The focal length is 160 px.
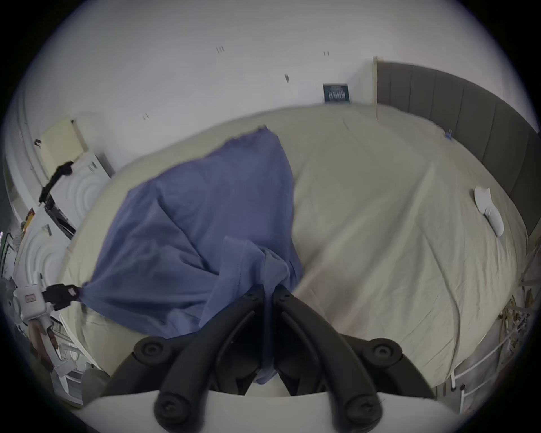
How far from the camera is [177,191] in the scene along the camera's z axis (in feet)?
1.042

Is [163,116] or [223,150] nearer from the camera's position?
[223,150]

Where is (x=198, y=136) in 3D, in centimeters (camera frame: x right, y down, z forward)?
(-37.8, -42.6, 72.1)

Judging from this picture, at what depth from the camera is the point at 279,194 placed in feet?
0.878

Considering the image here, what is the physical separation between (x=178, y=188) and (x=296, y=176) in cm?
26.2

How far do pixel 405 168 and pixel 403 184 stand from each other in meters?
0.064

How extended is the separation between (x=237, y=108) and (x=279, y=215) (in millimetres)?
909

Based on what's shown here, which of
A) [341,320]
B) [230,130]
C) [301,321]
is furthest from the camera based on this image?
[230,130]

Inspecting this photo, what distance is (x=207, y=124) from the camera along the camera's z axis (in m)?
0.871

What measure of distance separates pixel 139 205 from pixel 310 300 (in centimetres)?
41.7

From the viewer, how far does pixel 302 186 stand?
27.9 cm

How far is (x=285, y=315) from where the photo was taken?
0.238 ft

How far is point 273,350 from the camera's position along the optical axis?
0.257 feet

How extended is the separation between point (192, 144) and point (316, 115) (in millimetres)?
557

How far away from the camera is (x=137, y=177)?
0.560m

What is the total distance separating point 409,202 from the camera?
0.681 feet

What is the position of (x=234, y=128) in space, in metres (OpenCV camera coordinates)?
(-0.161, -0.398, 0.639)

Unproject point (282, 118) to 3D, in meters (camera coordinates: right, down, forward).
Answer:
(0.052, -0.425, 0.607)

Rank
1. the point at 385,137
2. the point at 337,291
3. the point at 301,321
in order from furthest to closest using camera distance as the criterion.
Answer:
the point at 385,137, the point at 337,291, the point at 301,321

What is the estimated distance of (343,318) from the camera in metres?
0.136

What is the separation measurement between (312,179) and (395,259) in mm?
197

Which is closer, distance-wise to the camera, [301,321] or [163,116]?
[301,321]

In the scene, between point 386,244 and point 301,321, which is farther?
point 386,244
